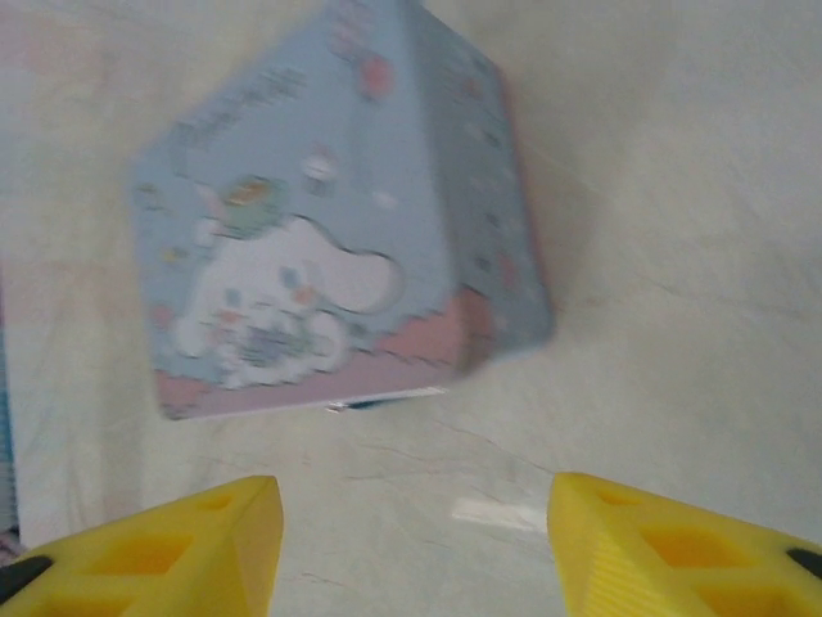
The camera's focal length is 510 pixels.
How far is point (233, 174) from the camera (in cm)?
19.5
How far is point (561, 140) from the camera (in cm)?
19.5
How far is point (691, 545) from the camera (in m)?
0.071
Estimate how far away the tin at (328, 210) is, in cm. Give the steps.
Physical span ≈ 12.8 cm
Edge pixels: (295, 32), (364, 403)
Apparent span = √((364 − 295)² + (403 − 32)²) = 377 px
Distance = focal length × physical span / apparent span = 510 × 12.8 / 377 = 17.3 cm
